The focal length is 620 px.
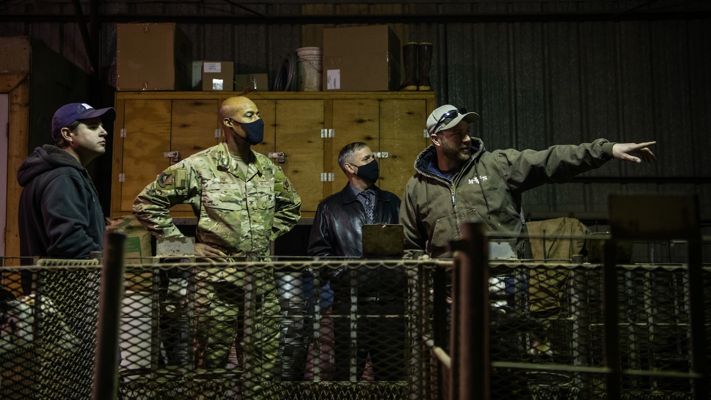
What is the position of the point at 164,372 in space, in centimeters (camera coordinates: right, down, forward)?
(-62, 56, 202)

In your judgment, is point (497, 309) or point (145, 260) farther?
point (145, 260)

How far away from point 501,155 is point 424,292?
1.81 m

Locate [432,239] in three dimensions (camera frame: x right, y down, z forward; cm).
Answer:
(41, 21, 331)

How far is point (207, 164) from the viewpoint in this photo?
12.6 feet

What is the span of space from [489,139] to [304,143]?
2.24m

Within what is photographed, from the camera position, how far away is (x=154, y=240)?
6.36 meters

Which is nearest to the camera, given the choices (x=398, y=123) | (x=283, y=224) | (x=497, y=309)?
(x=497, y=309)

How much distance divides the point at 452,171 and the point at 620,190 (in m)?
4.24

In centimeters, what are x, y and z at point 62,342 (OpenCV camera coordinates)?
(-96, 47, 203)

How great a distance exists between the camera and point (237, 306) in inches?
128

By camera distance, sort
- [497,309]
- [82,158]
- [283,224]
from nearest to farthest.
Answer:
1. [497,309]
2. [82,158]
3. [283,224]

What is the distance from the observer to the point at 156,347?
210cm

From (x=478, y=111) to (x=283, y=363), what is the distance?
5150 millimetres

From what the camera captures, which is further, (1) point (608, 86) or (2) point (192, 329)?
(1) point (608, 86)

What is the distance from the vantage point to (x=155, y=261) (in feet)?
8.69

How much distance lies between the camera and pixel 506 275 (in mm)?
2023

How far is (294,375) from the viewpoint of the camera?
2.40m

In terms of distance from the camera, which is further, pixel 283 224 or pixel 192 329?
pixel 283 224

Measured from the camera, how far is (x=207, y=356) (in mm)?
2436

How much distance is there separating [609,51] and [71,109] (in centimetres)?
588

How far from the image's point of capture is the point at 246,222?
12.3 feet

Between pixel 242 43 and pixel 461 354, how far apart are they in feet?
21.0
